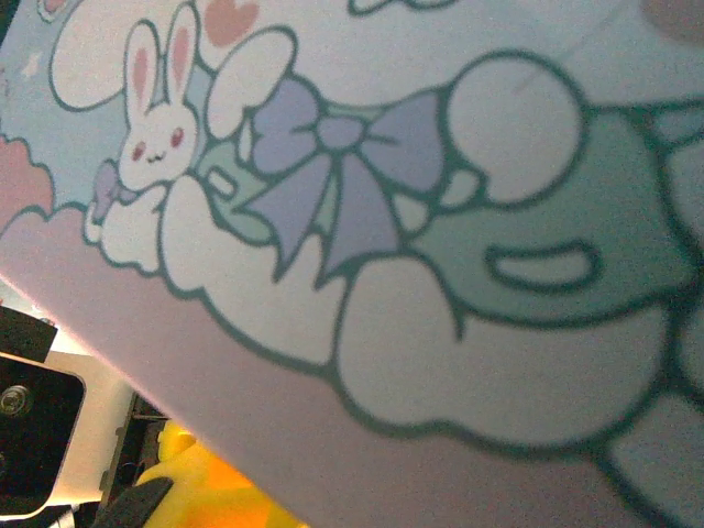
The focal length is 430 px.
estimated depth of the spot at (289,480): 2.2 in
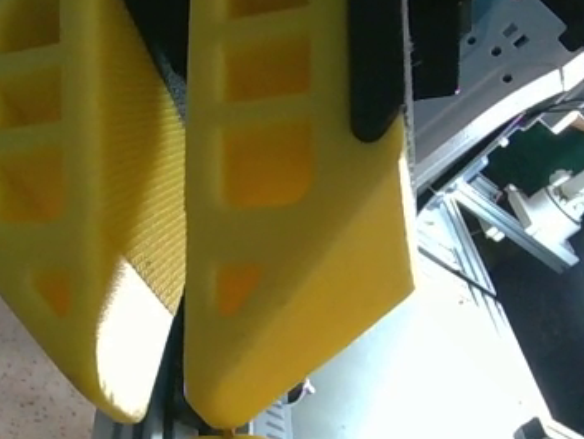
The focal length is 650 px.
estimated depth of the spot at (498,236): 52.8 in
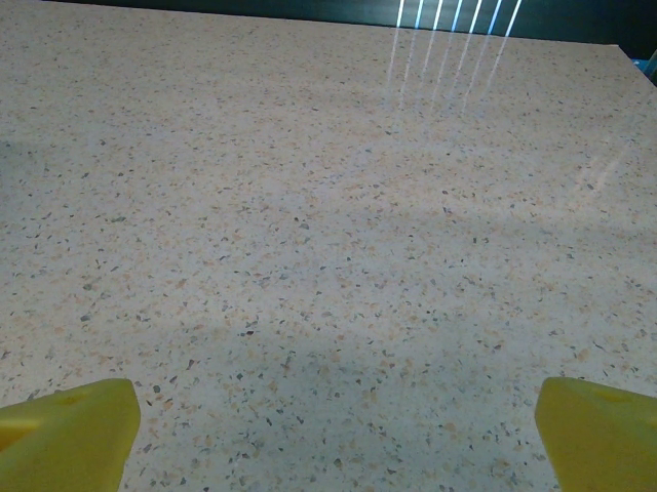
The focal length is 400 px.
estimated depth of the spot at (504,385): 6.7 in
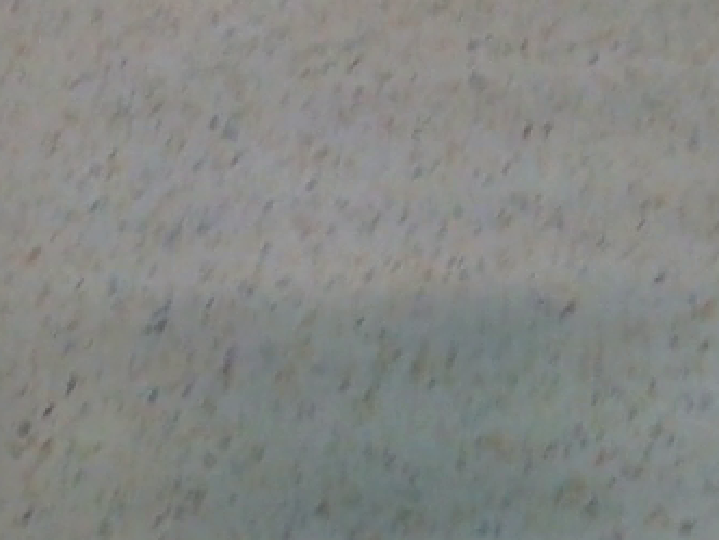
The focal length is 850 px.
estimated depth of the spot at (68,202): 9.7 in
